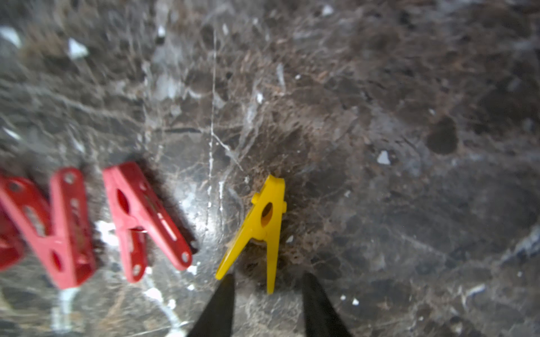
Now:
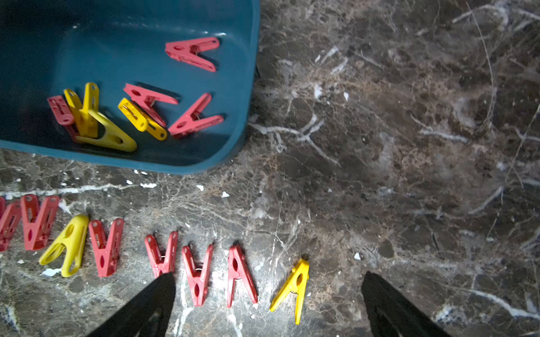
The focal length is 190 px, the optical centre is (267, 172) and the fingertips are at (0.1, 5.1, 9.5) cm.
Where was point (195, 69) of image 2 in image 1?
out of view
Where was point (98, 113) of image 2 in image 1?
out of view
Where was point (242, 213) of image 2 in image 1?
[128, 91]
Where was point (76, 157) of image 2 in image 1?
out of view
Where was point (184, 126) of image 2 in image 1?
out of view
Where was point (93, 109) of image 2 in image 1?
out of view
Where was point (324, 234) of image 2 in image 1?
[315, 121]
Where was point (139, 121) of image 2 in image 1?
out of view
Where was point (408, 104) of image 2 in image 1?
out of view
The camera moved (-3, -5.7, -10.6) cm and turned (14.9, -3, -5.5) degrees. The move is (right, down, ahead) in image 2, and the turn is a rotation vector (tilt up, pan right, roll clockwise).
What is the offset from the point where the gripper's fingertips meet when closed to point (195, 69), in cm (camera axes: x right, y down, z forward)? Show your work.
Same point in image 1: out of view, so can't triangulate
Depth by eye ≈ 21.1 cm
Right of the camera ≈ -8.0 cm
Down from the camera ≈ -10.8 cm
From the fingertips = (right, down, depth) - fingertips = (-8.0, -10.8, 21.1) - (0.1, 5.1, 9.5) = (-8.1, -15.9, 11.6) cm
Would closing now pinch that exact spot? no
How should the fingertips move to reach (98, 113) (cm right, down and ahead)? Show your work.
Same point in image 1: out of view, so can't triangulate
Depth by eye ≈ 20.5 cm
Right of the camera ≈ -18.3 cm
Down from the camera ≈ -6.1 cm
From the fingertips = (right, down, depth) - fingertips = (-18.3, -6.1, 20.5) - (0.1, 5.1, 9.5) = (-18.4, -11.2, 11.0) cm
Would closing now pinch that exact spot? no
